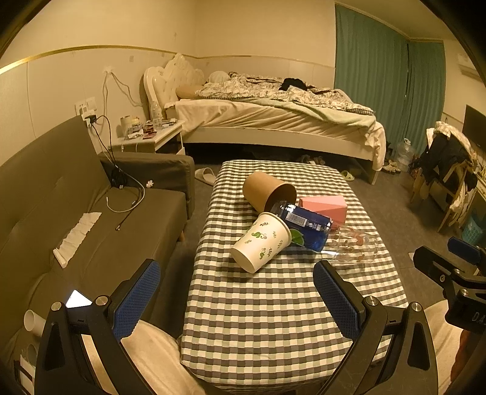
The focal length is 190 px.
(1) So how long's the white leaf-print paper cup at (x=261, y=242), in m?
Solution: 0.096 metres
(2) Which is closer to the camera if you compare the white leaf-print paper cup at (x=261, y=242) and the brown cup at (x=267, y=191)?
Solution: The white leaf-print paper cup
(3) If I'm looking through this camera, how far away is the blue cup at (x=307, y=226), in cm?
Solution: 28.7 centimetres
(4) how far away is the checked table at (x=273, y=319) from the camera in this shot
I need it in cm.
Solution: 22.5 centimetres
